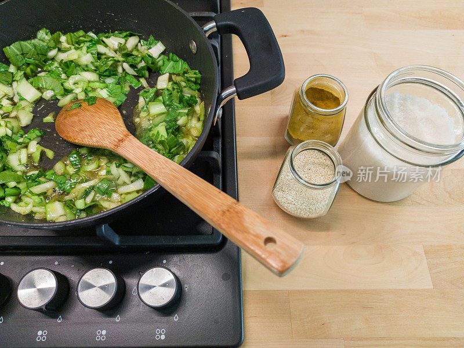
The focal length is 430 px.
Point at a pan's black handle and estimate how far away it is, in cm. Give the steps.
Location: (256, 50)
Endpoints: (239, 9), (267, 90)
Size in pixels = √((267 − 239)² + (90 − 9)²) = 86 px
Physical size ≈ 9.4 cm
Distance = focal length × physical size ÷ size in pixels = 430 × 9.4 ÷ 86 = 47.0 cm
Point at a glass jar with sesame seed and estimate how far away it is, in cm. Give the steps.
Location: (308, 179)
Endpoints: (292, 214), (325, 143)
Size in pixels = √((325 − 292)² + (214 − 143)²) = 78 px
Physical size ≈ 8.8 cm
Distance = focal length × physical size ÷ size in pixels = 430 × 8.8 ÷ 78 = 48.5 cm
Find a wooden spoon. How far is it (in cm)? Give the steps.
Location: (182, 185)
Endpoints: (65, 106), (297, 263)
Size in pixels = √((297 − 65)² + (263 − 106)²) = 280 px
Physical size ≈ 24.2 cm
Distance = focal length × physical size ÷ size in pixels = 430 × 24.2 ÷ 280 = 37.2 cm
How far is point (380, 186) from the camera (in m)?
0.487
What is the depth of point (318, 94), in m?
0.511
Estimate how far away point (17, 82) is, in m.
0.581
